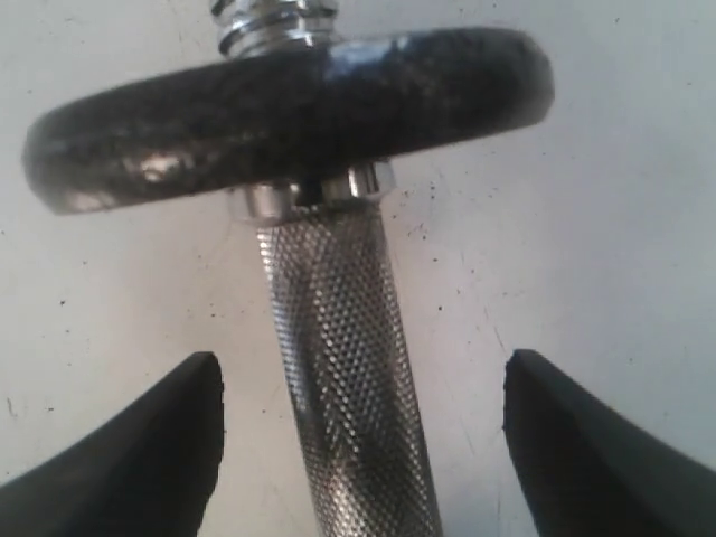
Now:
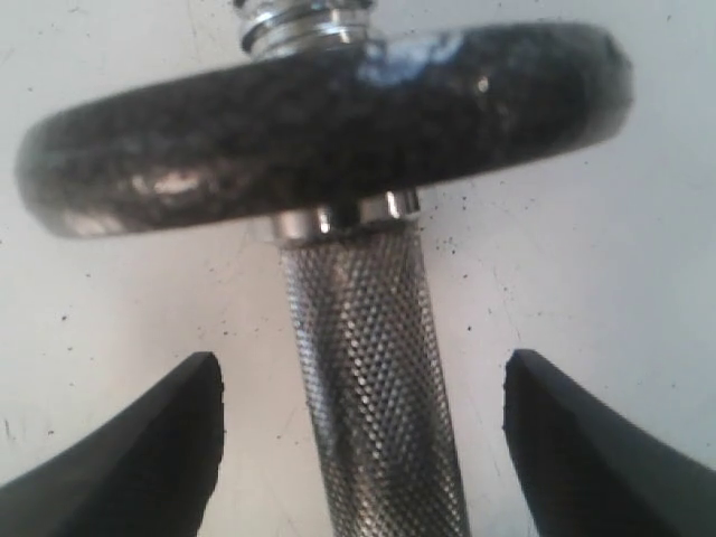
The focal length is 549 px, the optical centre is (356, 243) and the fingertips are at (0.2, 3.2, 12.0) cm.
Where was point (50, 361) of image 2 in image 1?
[50, 343]
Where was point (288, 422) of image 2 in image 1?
[272, 396]
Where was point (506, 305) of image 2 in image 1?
[473, 286]
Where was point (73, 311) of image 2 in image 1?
[71, 296]
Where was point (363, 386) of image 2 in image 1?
[331, 348]
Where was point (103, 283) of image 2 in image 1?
[99, 269]
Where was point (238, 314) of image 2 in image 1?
[225, 298]
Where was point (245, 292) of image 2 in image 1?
[231, 277]
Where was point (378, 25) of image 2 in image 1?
[340, 30]
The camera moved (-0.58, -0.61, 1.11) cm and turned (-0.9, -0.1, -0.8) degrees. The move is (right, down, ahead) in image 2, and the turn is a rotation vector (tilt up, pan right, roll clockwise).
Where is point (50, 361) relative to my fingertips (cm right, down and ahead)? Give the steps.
Match in image 1: (50, 343)
Lens distortion: small
With the camera's turn undone = (50, 343) rotated by (0.9, 0.1, 0.8) degrees = (51, 330)
Disparity in y = 330 - 361 = -31 px
Pixels from centre = 330 - 243 = 87 px
Depth = (focal length * move down - pixels from centre * move ahead) / disparity = (549 * (-0.61) - 87 * 1.11) / (-31) = (-334.89 - 96.57) / (-31) = -431.46 / (-31) = 13.9 cm
Right of the camera = (x - centre x) * depth / focal length = (50 - 356) * 13.9 / 549 = -7.7 cm
Down from the camera = (y - centre y) * depth / focal length = (361 - 243) * 13.9 / 549 = 3.0 cm
Offset = (right, down, depth) - fingertips = (-7.7, 3.0, 13.9) - (0.2, 3.2, 12.0) = (-7.9, -0.2, 1.9) cm
Is that point where the fingertips would close? no
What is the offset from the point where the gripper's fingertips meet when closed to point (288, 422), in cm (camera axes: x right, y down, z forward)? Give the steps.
Match in image 1: (272, 396)
Lens distortion: small
With the camera's turn undone = (272, 396) rotated by (0.9, 0.1, 0.8) degrees = (271, 386)
Disparity in y = 386 - 422 = -36 px
Pixels from centre = 386 - 243 = 143 px
Depth = (focal length * move down - pixels from centre * move ahead) / disparity = (549 * (-0.61) - 143 * 1.11) / (-36) = (-334.89 - 158.73) / (-36) = -493.62 / (-36) = 13.7 cm
Right of the camera = (x - centre x) * depth / focal length = (288 - 356) * 13.7 / 549 = -1.7 cm
Down from the camera = (y - centre y) * depth / focal length = (422 - 243) * 13.7 / 549 = 4.5 cm
Offset = (right, down, depth) - fingertips = (-1.7, 4.5, 13.7) - (0.2, 3.2, 12.0) = (-1.9, 1.3, 1.7) cm
Is that point where the fingertips would close? maybe
